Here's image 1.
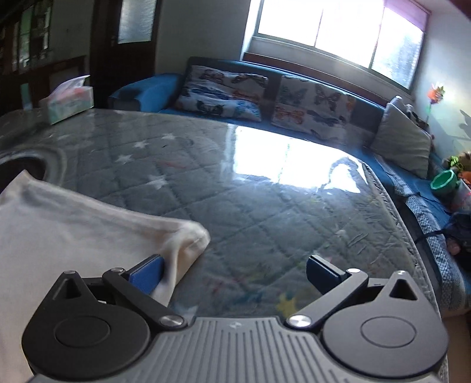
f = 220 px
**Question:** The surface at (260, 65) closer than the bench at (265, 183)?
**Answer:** No

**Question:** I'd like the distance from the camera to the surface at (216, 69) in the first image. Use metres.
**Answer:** 1.461

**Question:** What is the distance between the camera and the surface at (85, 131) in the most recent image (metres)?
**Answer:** 0.319

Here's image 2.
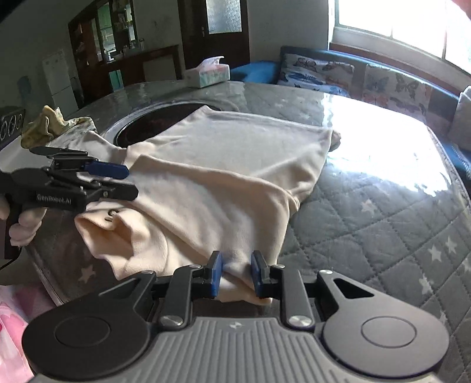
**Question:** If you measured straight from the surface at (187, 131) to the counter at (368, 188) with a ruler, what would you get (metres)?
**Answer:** 0.305

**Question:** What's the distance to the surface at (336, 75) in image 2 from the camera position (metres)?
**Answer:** 1.415

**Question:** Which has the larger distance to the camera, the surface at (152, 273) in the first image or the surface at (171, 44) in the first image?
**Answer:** surface at (171, 44) in the first image

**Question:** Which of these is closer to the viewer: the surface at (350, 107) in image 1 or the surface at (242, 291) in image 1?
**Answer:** surface at (242, 291) in image 1

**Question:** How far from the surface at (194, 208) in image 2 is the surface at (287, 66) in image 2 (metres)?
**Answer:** 1.862

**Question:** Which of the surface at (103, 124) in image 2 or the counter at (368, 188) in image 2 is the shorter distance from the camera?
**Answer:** counter at (368, 188) in image 2

